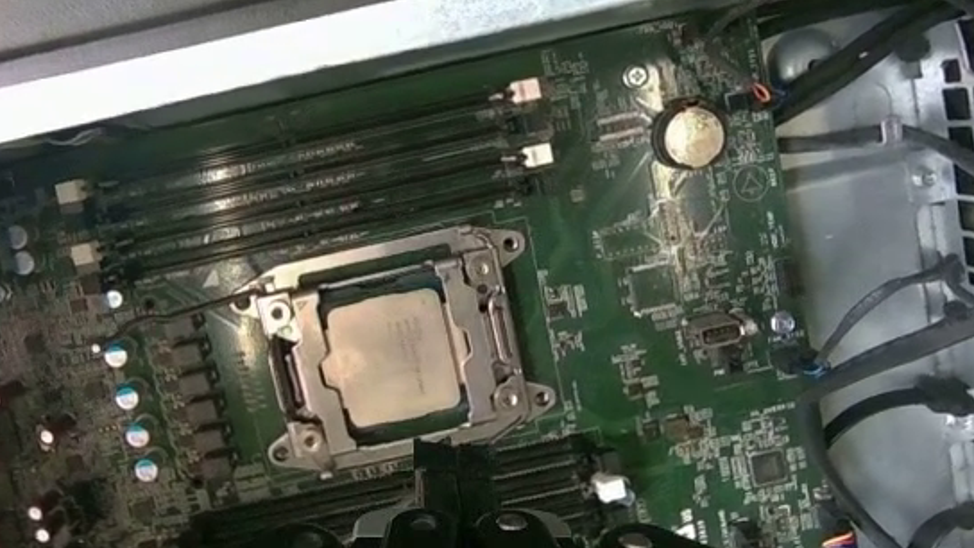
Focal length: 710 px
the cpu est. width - 44 mm
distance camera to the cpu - 242 mm
